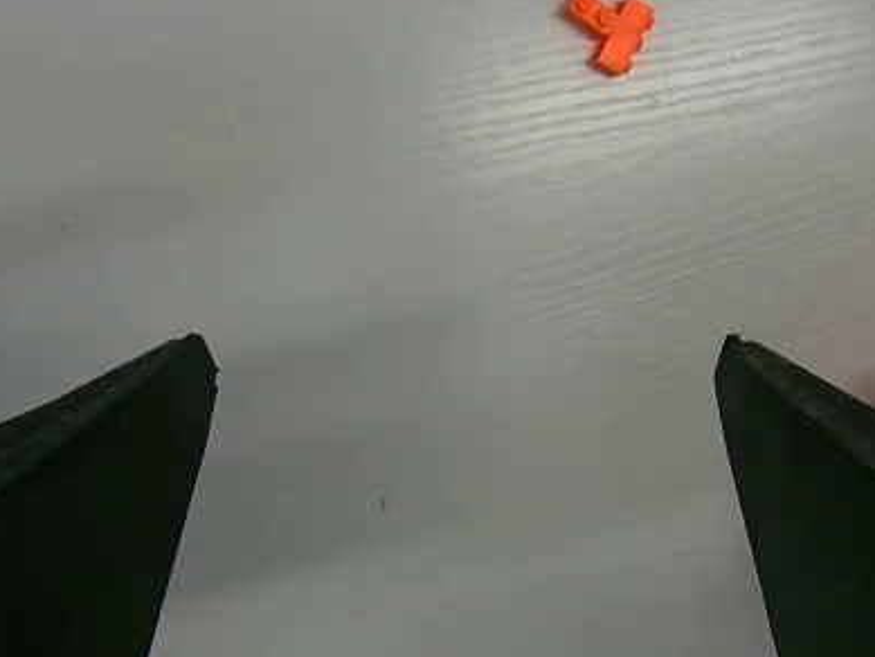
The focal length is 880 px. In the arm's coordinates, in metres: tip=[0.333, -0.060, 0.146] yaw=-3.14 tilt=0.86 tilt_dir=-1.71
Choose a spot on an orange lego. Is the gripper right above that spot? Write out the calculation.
Orange lego: at (619, 25)
Going straight down, the gripper lands at: (412, 300)
Gap right in the picture ~ 0.067 m
Gap up in the picture ~ 0.089 m
Picture right, in the arm's axes = (cos(yaw), sin(yaw)) = (cos(-3.14), sin(-3.14)) = (-1.000, -0.002)
Picture up, in the arm's axes = (-sin(yaw), cos(yaw)) = (0.002, -1.000)
Move = gap right * picture right + gap up * picture up = 0.067 * (-1.000, -0.002) + 0.089 * (0.002, -1.000) = (-0.067, -0.089) m
Goal = tip + move = (0.333, -0.060) + (-0.067, -0.089) = (0.266, -0.149) m
Length of the move = sqrt((-0.067)**2 + (-0.089)**2) = 0.111 m
Lined up (within 0.02 m)? 0.111 >= 0.02, so no
